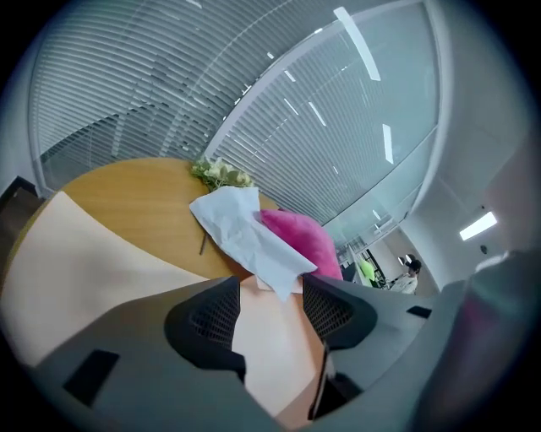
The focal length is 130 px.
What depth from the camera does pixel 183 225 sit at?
0.781 ft

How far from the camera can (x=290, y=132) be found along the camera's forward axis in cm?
51.8

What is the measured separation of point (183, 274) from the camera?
164mm

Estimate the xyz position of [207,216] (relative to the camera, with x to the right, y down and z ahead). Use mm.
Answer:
(-143, 2, 270)

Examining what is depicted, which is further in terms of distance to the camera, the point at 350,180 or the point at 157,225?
the point at 350,180

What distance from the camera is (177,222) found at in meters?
0.232

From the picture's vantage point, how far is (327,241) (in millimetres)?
366

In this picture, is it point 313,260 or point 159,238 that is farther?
point 313,260

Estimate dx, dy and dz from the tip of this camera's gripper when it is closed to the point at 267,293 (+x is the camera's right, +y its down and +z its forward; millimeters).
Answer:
(-15, 125, 156)

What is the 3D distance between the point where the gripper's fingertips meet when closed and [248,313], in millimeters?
177

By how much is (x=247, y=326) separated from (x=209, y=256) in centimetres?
15.6

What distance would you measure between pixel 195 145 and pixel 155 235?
0.436 meters

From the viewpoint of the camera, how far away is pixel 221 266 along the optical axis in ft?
0.806

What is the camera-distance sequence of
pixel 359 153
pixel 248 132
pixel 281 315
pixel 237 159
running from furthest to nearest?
pixel 359 153 → pixel 237 159 → pixel 248 132 → pixel 281 315

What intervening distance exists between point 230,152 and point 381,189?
4.461ft

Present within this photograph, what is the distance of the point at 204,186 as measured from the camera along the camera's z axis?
1.193 ft

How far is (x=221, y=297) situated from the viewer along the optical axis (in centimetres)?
6.8

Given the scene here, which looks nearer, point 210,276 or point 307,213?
point 210,276

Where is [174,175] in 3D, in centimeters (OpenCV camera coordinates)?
(-26.8, -11.3, 29.7)

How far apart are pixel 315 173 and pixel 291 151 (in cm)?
22.7

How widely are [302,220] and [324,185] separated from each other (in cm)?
54.8

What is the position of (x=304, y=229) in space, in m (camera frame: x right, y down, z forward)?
(0.100, 0.040, 0.368)

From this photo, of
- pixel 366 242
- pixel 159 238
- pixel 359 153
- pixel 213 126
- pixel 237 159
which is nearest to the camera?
pixel 159 238

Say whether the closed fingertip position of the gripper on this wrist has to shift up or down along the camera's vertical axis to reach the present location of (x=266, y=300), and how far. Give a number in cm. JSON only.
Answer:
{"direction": "down", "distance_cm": 13.6}

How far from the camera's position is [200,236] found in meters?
0.254

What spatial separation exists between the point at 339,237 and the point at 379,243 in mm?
3146

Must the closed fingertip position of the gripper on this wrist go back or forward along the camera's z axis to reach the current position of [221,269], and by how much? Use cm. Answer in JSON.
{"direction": "forward", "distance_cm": 13.3}
